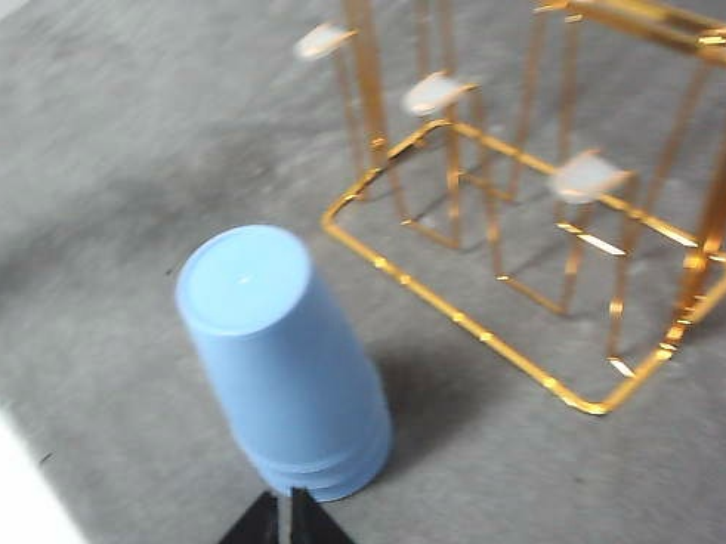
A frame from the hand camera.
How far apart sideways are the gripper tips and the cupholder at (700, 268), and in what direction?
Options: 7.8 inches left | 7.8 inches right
7.8 inches right
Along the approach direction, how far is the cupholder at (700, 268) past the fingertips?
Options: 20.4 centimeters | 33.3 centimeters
20.4 centimeters
